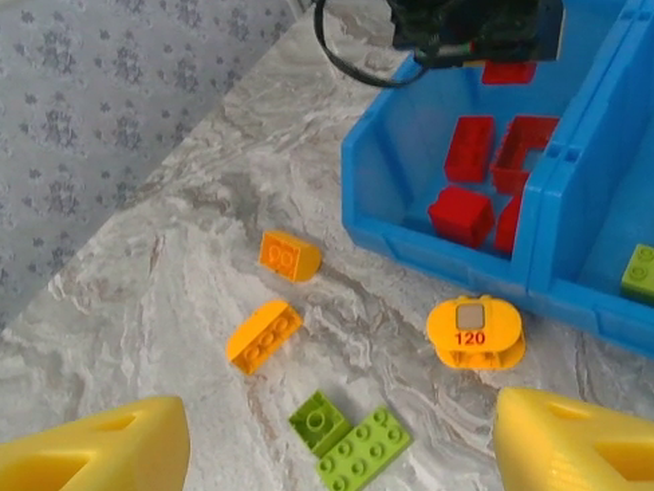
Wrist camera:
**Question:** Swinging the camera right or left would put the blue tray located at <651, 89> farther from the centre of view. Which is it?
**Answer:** left

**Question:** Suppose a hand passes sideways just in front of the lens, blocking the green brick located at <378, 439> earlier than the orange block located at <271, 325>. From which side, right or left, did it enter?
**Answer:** right

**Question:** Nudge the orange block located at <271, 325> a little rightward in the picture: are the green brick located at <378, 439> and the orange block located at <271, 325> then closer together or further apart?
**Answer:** closer together

